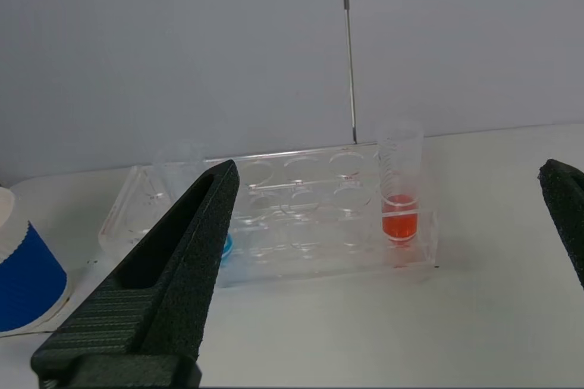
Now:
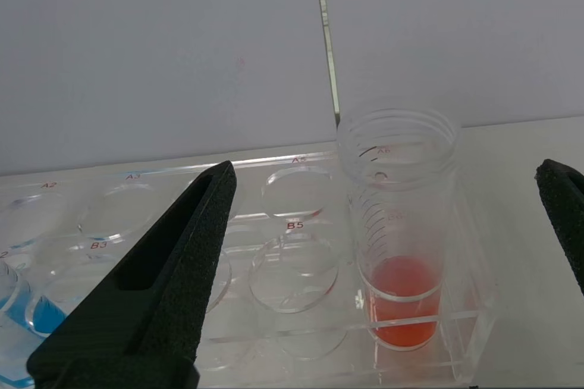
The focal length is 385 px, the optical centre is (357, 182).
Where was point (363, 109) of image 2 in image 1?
[370, 122]
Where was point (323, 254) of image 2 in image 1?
[352, 205]
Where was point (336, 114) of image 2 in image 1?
[353, 127]
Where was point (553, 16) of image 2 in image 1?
[486, 68]
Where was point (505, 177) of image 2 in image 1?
[460, 166]
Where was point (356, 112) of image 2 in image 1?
[366, 124]
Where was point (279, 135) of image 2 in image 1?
[315, 139]
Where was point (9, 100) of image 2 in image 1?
[147, 115]
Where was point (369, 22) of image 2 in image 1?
[376, 70]
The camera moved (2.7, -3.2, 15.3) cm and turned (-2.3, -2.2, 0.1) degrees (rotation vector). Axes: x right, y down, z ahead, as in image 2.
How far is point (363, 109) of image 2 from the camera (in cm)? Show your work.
In image 1: (370, 122)
Lens distortion: small
Corrected for the turn = (370, 122) rotated by (2.3, 2.2, -0.1) degrees = (385, 106)
Shift in x = 385 - 363 = 22 px
Pixels from centre = 385 - 357 = 28 px
Depth = (focal length * move right - pixels from centre * move ahead) / shift = (385 * 2.7 - 28 * 15.3) / 22 = (1039.5 - 428.4) / 22 = 611.1 / 22 = 27.8 cm
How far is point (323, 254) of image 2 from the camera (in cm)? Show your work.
In image 1: (352, 205)
Lens distortion: small
Corrected for the turn = (352, 205) rotated by (2.3, 2.2, -0.1) degrees = (367, 190)
Shift in y = 190 - 254 = -64 px
Pixels from centre = 190 - 182 = 8 px
Depth = (focal length * move down - pixels from centre * move ahead) / shift = (385 * (-3.2) - 8 * 15.3) / (-64) = (-1232 - 122.4) / (-64) = -1354.4 / (-64) = 21.2 cm
